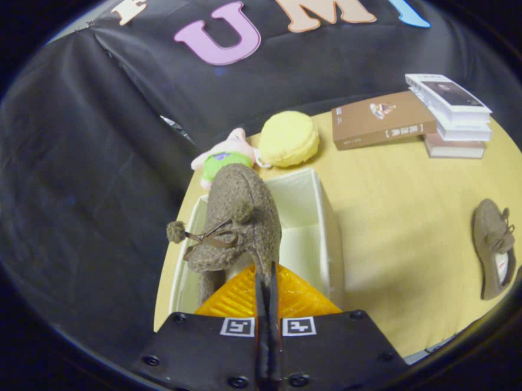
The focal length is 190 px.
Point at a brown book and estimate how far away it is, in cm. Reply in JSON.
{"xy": [388, 117], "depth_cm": 37.4}
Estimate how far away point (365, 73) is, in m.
0.534
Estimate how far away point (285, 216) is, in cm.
33.9
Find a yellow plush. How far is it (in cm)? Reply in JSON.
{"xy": [289, 141], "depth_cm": 43.6}
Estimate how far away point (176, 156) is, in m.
0.799
